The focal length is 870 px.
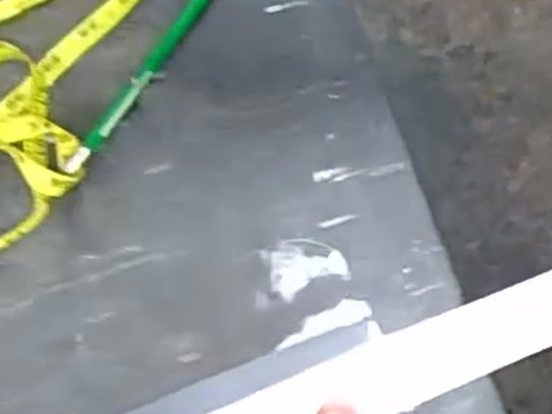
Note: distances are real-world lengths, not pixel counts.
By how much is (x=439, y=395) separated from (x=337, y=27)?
0.634 ft

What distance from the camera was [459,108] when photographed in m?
1.418

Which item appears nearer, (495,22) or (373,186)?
(373,186)

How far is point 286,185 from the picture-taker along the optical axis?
0.422 meters

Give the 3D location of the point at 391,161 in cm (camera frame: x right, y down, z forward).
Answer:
(5.6, -2.2, 42.3)

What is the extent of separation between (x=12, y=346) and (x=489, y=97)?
1.151 m

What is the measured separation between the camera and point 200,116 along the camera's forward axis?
438 mm

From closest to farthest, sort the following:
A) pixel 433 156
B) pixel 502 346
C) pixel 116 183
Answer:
pixel 502 346, pixel 116 183, pixel 433 156

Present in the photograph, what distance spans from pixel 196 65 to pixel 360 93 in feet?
0.275

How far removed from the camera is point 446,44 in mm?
1436

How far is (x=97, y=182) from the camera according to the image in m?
0.427

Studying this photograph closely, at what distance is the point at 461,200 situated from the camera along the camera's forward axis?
4.407 ft

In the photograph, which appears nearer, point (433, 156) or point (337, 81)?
point (337, 81)

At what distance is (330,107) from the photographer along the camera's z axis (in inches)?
17.07

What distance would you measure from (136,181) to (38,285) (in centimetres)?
6.6

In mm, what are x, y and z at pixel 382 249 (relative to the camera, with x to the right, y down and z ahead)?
(50, 20, 406)

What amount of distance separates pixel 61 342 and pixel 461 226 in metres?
1.002

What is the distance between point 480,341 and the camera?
38.6 centimetres

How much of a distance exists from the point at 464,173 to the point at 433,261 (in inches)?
38.96

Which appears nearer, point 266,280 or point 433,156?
point 266,280

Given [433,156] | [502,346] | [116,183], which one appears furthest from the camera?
[433,156]

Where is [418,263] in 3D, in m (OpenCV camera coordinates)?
(0.066, 0.026, 0.402)

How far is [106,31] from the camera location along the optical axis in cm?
45.2
